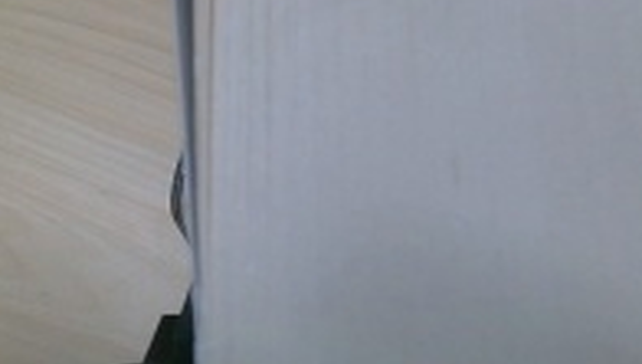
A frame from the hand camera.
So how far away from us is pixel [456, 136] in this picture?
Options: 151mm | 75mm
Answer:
75mm
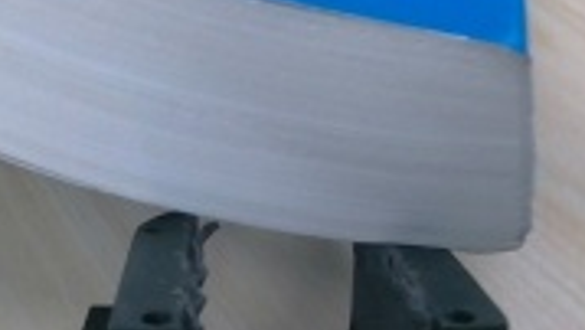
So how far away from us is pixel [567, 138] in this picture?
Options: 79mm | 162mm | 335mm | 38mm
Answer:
162mm
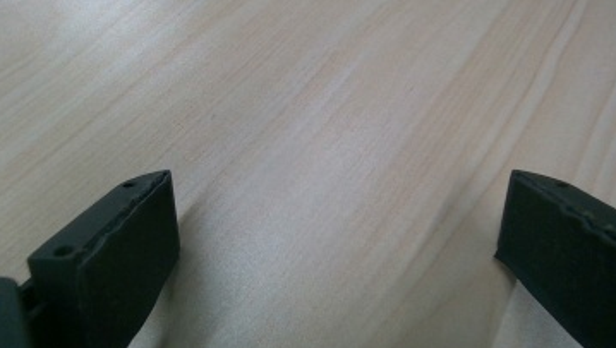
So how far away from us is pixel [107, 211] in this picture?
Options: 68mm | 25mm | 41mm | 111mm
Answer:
68mm
